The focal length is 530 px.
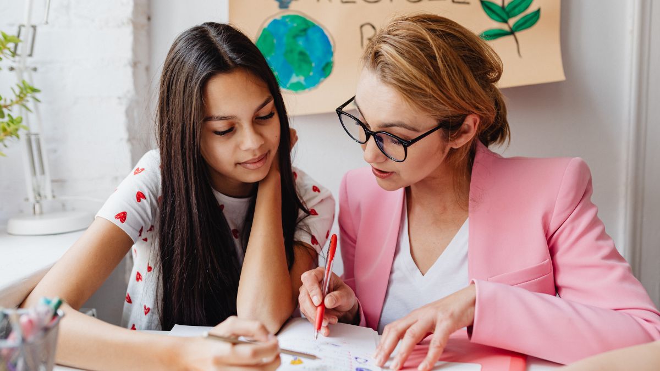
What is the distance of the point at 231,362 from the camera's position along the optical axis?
0.74 metres

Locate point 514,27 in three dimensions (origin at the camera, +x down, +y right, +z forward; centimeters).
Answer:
(-45, 53, 152)

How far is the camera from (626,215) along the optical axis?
159cm

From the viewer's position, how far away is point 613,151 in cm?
160

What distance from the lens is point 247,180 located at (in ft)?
3.80

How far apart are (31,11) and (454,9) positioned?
1135mm

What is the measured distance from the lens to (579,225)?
1.02m

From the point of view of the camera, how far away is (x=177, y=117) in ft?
3.64

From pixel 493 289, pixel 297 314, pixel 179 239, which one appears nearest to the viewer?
pixel 493 289

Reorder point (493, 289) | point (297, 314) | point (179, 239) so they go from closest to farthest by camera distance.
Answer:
point (493, 289), point (179, 239), point (297, 314)

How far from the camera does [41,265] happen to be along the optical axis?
3.66 feet

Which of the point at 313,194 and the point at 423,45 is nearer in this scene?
the point at 423,45

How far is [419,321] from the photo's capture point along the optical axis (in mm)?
890

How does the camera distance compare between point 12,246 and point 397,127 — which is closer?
point 397,127

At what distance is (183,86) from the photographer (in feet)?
3.61

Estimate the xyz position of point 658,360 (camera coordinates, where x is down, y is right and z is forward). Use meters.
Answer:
(0.24, 0.46, 0.74)

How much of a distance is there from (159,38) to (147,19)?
65 mm

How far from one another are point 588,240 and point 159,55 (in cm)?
130

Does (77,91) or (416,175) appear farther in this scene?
(77,91)

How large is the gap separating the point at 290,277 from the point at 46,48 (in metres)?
0.99

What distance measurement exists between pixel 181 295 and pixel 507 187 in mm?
740

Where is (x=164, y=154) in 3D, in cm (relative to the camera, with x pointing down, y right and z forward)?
(-7, -36, 116)

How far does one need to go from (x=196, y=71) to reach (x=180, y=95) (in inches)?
2.4
